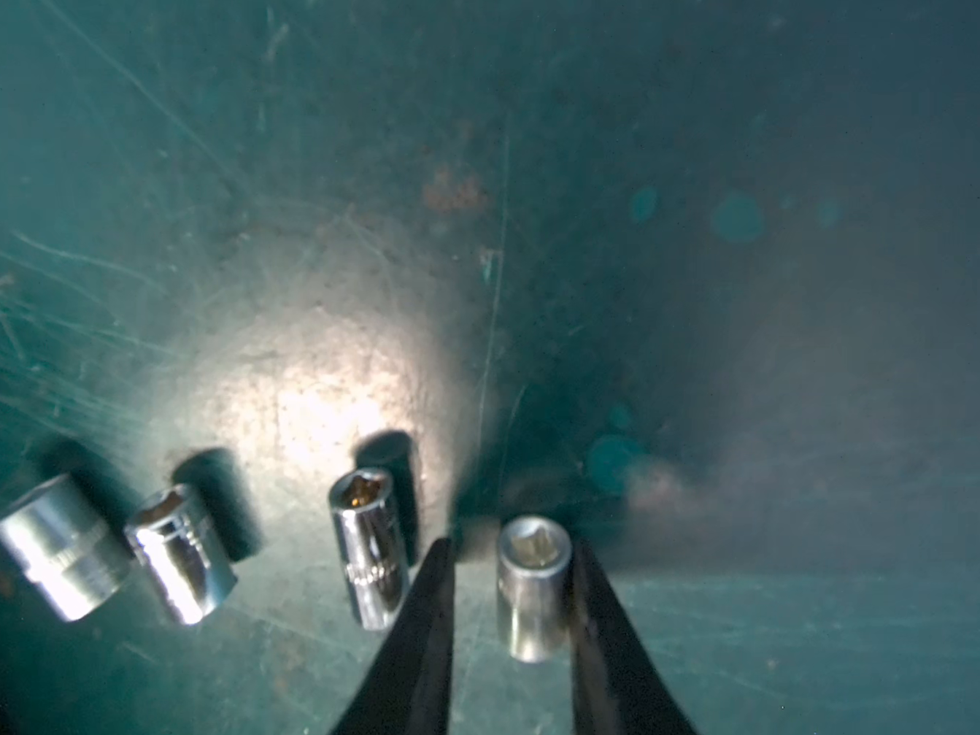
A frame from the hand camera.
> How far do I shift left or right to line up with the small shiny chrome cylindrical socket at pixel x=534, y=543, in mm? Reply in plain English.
In the left-right direction, the small shiny chrome cylindrical socket at pixel x=534, y=543 is displaced from the claw by 7 mm to the right.
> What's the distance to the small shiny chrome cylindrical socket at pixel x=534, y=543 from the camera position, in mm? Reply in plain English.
The depth at the small shiny chrome cylindrical socket at pixel x=534, y=543 is 88 mm.
